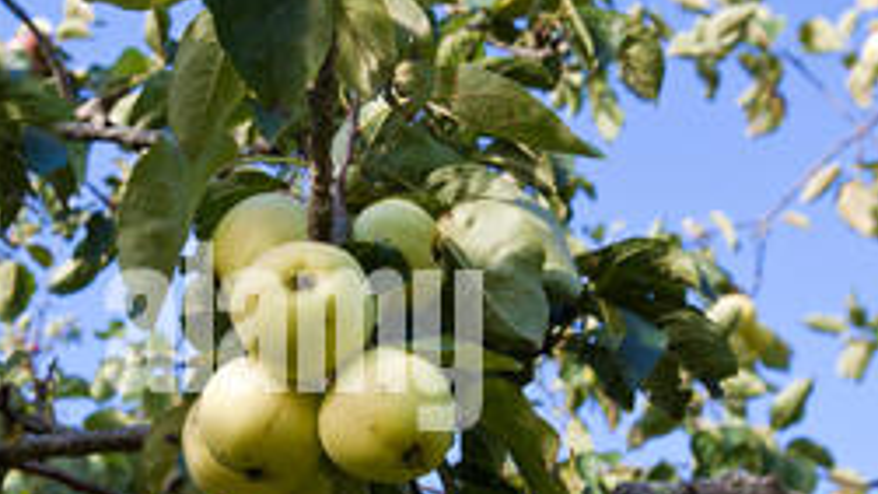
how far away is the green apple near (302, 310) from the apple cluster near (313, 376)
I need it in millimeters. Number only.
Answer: 30
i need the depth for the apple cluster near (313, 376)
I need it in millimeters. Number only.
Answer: 706
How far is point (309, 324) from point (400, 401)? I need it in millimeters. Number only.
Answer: 49
